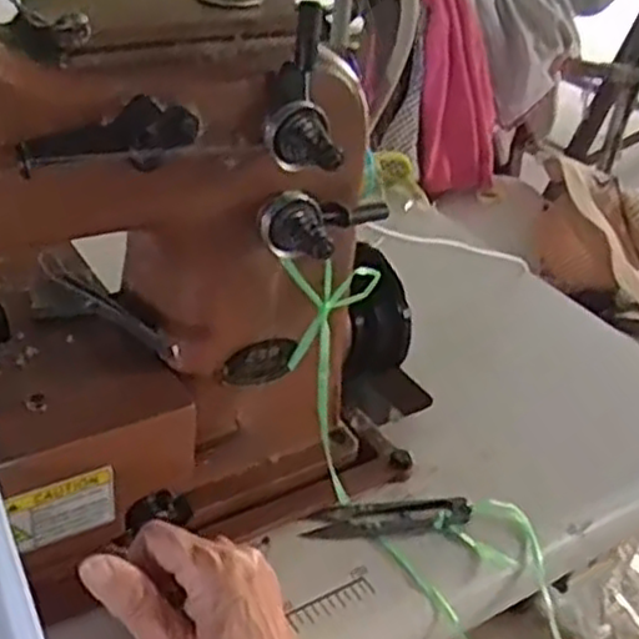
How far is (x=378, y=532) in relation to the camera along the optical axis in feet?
1.64

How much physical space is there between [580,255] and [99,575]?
1.01m

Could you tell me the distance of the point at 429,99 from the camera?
1.20 meters

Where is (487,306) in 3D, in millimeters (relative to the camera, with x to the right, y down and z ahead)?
(139, -11, 702)

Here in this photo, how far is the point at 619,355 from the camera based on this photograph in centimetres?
69.4

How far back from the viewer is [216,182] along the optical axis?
0.41 m

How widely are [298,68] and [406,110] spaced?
85.7cm

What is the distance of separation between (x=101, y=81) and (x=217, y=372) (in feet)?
0.57

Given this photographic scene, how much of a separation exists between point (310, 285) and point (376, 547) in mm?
157

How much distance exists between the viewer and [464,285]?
0.70 m

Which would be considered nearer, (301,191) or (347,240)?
(301,191)

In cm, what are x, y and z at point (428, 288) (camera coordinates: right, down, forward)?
(8.8, -2.5, 68.5)

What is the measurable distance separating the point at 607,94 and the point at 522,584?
204.0 cm

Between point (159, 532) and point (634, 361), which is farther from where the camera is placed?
point (634, 361)

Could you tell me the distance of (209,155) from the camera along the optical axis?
400 millimetres

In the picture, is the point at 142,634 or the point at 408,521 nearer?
the point at 142,634

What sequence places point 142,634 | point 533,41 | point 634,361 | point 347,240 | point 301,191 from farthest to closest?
point 533,41, point 634,361, point 347,240, point 301,191, point 142,634

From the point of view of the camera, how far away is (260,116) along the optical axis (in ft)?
1.31

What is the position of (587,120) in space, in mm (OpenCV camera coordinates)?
(744, -553, 2356)

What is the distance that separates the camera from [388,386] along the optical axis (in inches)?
24.87

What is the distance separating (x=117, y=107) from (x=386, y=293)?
244 millimetres

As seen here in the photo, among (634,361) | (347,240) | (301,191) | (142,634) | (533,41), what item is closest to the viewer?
(142,634)

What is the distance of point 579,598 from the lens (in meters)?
1.28
